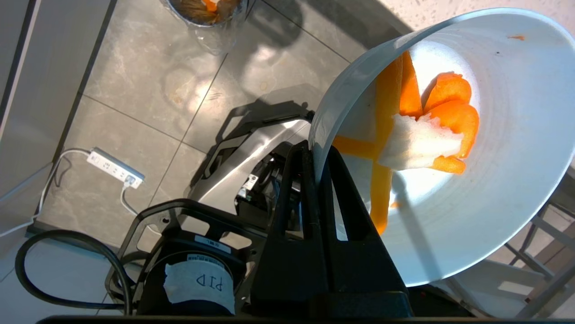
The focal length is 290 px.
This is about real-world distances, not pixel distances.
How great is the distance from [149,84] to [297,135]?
56.6 centimetres

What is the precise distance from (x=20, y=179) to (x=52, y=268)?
0.455m

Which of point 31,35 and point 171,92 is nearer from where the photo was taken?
point 31,35

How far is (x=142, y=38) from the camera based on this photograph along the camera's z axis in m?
0.978

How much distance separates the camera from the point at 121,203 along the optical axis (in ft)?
4.076

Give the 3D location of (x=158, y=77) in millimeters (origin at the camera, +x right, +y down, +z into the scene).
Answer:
(-453, -308, 1040)

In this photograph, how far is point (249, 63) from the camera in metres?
1.062

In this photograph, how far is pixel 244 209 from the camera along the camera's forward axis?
3.526ft

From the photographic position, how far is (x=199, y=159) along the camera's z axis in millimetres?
1202

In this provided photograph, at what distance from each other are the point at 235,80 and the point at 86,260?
0.997 metres

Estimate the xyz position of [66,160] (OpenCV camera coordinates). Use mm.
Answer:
(-847, -16, 1129)

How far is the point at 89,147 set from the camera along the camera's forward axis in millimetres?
1120

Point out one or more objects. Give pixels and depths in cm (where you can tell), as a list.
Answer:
- trash bin (204, 17): 79.5 cm
- power strip (115, 167): 114.2 cm
- dish (516, 157)

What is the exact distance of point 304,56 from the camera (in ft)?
3.532

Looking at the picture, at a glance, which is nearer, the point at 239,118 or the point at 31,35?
the point at 31,35

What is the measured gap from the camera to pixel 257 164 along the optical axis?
1014 millimetres

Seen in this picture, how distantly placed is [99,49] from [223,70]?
15.97 inches
